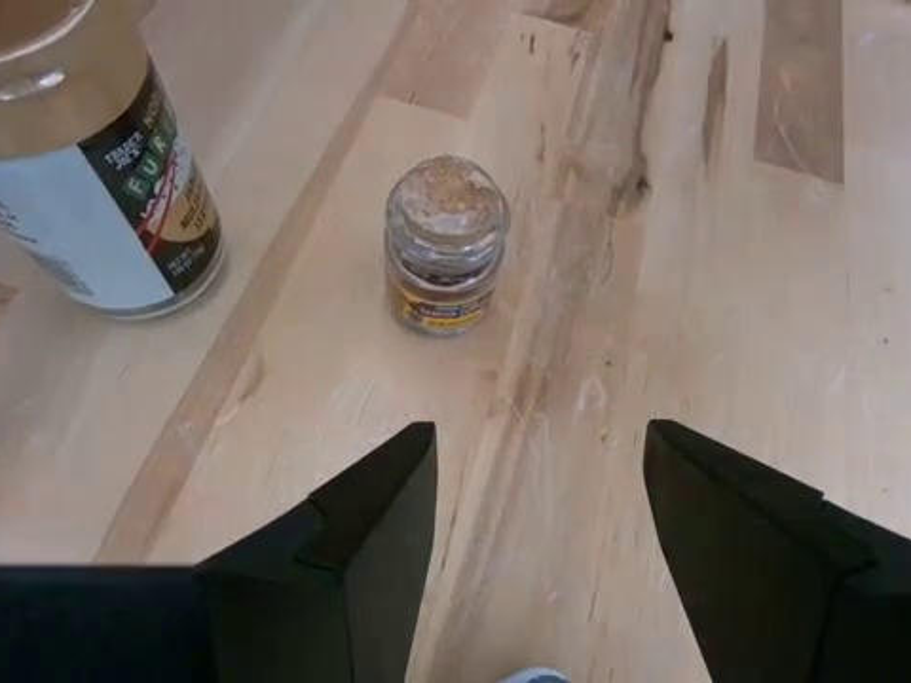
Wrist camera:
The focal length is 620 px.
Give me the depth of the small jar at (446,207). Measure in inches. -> Around 7.3 inches.
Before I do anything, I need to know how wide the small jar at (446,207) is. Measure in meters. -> It's about 0.038 meters across.
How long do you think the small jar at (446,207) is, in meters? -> 0.064 meters.
